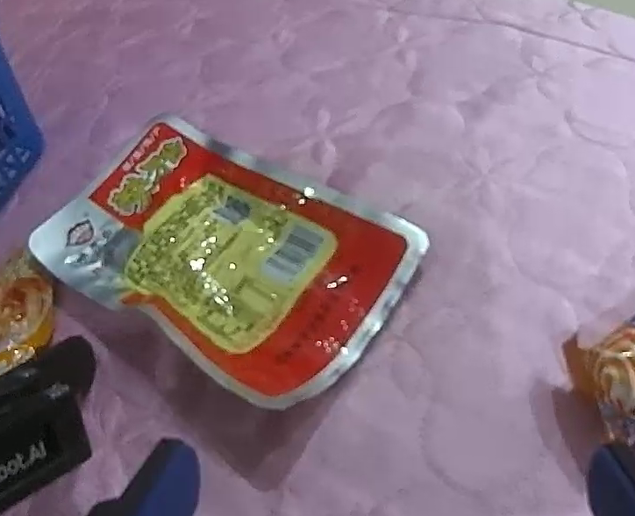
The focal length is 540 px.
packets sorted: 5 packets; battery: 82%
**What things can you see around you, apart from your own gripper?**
A red and silver packet, two partly visible orange-yellow wrapped items, and part of a blue basket

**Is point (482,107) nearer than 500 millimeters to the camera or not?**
yes

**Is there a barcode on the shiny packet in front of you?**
Yes, the packet has a barcode on it.

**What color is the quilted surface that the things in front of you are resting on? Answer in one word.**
Pink

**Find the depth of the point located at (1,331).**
about 187 millimeters

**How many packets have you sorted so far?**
5 packets

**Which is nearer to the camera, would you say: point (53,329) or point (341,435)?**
point (341,435)

